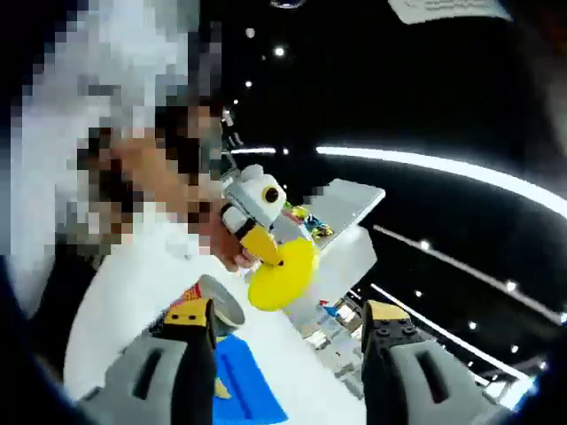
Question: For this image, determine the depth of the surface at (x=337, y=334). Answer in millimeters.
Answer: I'd estimate 2224 millimeters.

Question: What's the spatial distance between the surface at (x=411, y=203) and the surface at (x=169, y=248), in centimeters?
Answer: Roughly 293.6 centimeters in a straight line.

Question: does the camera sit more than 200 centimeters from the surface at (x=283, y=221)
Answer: no

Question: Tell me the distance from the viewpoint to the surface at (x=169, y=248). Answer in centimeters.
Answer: Somewhere near 52.5 centimeters.

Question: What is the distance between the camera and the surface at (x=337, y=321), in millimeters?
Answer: Around 2375 millimeters.

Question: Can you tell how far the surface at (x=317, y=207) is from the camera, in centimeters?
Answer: Approximately 185.3 centimeters.

